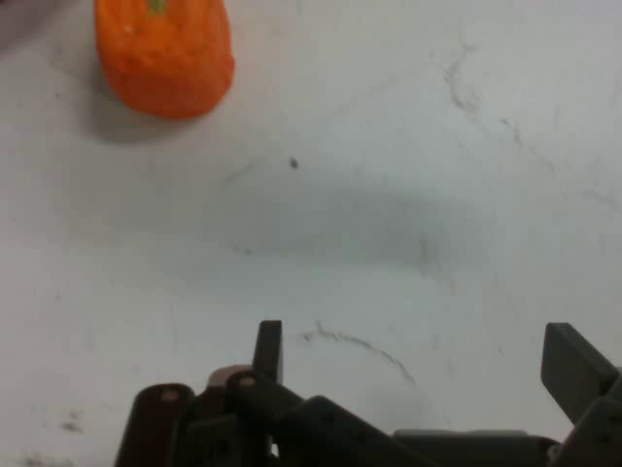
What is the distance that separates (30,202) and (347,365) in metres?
0.164

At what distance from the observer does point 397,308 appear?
0.272 m

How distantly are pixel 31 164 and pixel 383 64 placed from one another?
171mm

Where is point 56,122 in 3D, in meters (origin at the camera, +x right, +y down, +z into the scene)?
(-0.119, -0.052, 0.277)

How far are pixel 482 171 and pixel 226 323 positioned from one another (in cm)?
13.9

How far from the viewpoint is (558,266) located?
0.275 metres

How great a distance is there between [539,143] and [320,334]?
137 millimetres

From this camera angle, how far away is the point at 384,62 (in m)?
0.282

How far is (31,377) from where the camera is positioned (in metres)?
0.268

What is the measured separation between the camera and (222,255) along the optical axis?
27.3 cm

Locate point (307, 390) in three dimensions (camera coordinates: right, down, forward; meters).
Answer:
(-0.002, 0.072, 0.269)

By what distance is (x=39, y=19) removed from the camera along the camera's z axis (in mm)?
282

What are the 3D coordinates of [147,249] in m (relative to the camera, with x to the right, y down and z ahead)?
(-0.076, 0.008, 0.273)

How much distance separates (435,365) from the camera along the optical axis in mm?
271

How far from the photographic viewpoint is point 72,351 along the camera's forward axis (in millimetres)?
269

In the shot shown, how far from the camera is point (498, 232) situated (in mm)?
276

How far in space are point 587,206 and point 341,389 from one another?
0.468ft

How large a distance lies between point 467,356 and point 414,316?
30 mm
